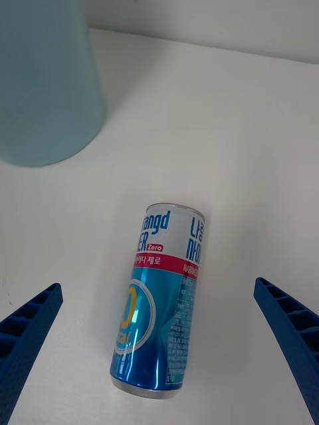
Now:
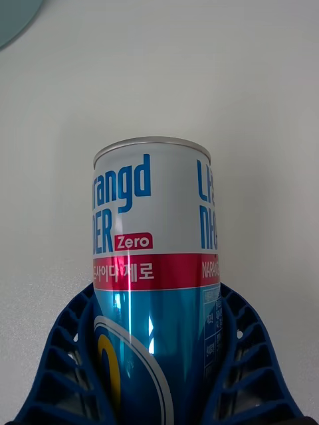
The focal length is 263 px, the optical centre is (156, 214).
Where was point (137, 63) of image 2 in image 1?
[154, 161]
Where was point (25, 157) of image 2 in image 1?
[90, 214]
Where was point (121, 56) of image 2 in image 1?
[145, 157]
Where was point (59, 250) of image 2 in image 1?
[109, 266]
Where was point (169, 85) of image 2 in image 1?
[172, 174]
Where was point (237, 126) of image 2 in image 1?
[211, 197]
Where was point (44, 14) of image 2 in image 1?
[102, 133]
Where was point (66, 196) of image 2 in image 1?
[113, 236]
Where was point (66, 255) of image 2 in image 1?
[113, 270]
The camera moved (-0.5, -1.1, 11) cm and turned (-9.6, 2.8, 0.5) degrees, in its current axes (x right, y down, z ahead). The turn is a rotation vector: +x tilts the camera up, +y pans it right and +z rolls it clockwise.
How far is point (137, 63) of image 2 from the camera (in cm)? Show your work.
Same point in image 1: (154, 161)
Lens distortion: small
Corrected for the turn = (154, 161) rotated by (9.6, -2.8, -0.5) degrees = (140, 113)
Shift in y = 113 - 63 = 50 px
Pixels from centre = 113 - 214 = -101 px
Depth = (focal length * move down - pixels from centre * move ahead) / shift = (263 * (-1.1) - (-101) * 11) / 50 = (-289.3 - (-1111)) / 50 = 821.7 / 50 = 16.4 cm
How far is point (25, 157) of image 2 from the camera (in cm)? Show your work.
Same point in image 1: (90, 214)
Lens distortion: small
Corrected for the turn = (90, 214) rotated by (9.6, -2.8, -0.5) degrees = (75, 170)
Shift in x = 75 - 25 = 50 px
Pixels from centre = 75 - 156 = -81 px
Depth = (focal length * move right - pixels from centre * move ahead) / shift = (263 * (-0.5) - (-81) * 11) / 50 = (-131.5 - (-891)) / 50 = 759.5 / 50 = 15.2 cm
